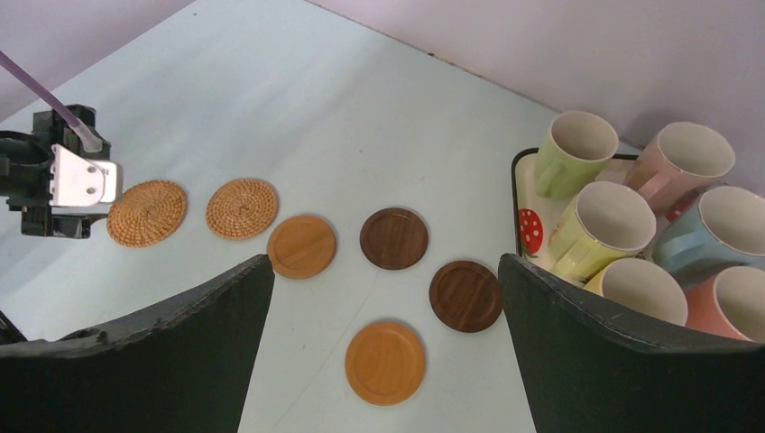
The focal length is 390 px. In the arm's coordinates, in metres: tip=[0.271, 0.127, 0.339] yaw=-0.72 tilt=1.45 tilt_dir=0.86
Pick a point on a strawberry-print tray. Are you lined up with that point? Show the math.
Strawberry-print tray: at (528, 230)
Going straight down, the gripper lands at: (388, 391)
Gap right in the picture ≈ 0.186 m
Gap up in the picture ≈ 0.198 m
Picture right, in the arm's axes = (cos(yaw), sin(yaw)) = (cos(-0.72), sin(-0.72)) = (0.752, -0.659)
Picture up, in the arm's axes = (-sin(yaw), cos(yaw)) = (0.659, 0.752)
Move = gap right × picture right + gap up × picture up = 0.186 × (0.752, -0.659) + 0.198 × (0.659, 0.752) = (0.270, 0.026) m
Target = tip + move = (0.271, 0.127) + (0.270, 0.026) = (0.541, 0.153) m
Length of the move = √(0.270² + 0.026²) = 0.271 m
Lined up (within 0.02 m)? 0.271 ≥ 0.02, so no
